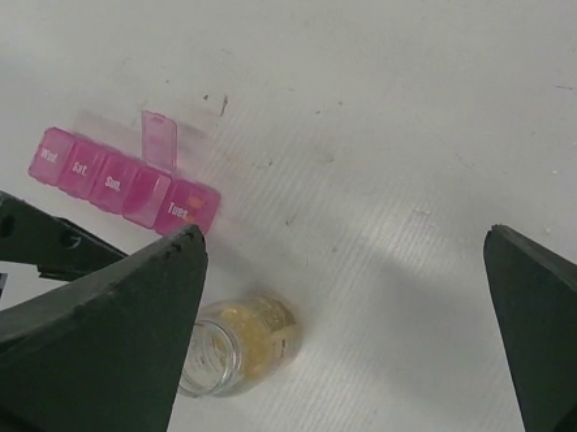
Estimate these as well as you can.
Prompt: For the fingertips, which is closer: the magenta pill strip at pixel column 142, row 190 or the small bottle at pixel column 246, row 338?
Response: The small bottle.

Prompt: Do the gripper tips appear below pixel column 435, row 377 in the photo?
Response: No.

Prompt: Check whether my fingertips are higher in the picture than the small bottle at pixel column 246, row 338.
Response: Yes.

